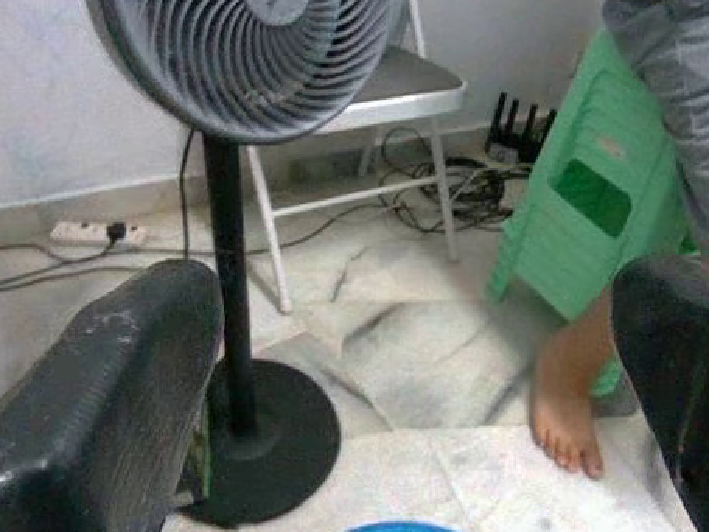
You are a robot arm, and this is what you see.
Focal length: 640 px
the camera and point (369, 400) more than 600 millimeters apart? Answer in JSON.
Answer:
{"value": true}
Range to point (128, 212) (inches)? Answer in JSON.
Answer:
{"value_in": 53}
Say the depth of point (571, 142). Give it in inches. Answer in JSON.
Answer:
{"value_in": 41}
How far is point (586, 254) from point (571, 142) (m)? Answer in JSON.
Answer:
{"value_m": 0.19}
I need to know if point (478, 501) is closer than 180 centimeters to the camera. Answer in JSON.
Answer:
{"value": true}
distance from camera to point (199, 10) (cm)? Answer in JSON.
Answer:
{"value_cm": 49}
